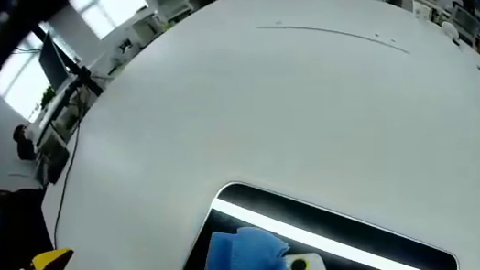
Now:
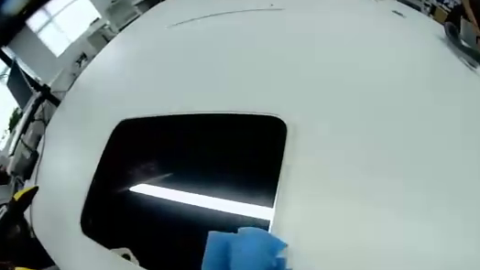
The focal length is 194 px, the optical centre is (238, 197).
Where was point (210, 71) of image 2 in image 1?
[376, 141]
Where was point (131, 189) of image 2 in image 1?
out of view
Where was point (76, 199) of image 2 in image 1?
out of view
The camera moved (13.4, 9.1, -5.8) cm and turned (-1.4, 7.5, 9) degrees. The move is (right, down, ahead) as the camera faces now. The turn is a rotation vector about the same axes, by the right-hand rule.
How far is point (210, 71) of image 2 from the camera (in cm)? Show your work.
Match in image 1: (376, 141)
Lens distortion: too large to triangulate
Estimated depth ≈ 21.0 cm
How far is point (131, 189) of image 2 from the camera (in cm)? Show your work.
Match in image 1: out of view, so can't triangulate
Estimated depth ≈ 17.7 cm
